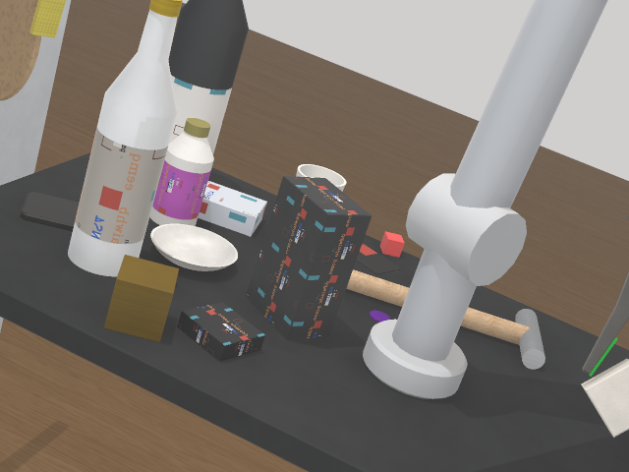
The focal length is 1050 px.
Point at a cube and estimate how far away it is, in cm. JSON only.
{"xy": [392, 244], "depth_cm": 141.1}
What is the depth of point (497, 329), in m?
1.268
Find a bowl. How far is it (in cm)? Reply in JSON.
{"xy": [194, 247], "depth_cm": 124.9}
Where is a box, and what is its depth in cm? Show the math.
Location: (231, 208)
Opposite edges: (203, 199), (261, 220)
Apparent span = √((261 - 203)² + (220 - 199)²) = 62 px
Actual span ≈ 7.8 cm
Depth = focal length × actual span / apparent span = 1050 × 7.8 / 62 = 132.1 cm
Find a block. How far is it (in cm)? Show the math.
Location: (142, 298)
Opposite edges: (132, 334), (151, 262)
Apparent span = √((151 - 132)² + (334 - 262)²) = 74 px
Actual span ≈ 7.5 cm
Depth = focal length × actual span / apparent span = 1050 × 7.5 / 74 = 106.4 cm
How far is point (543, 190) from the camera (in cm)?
488.2
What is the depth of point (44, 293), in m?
1.057
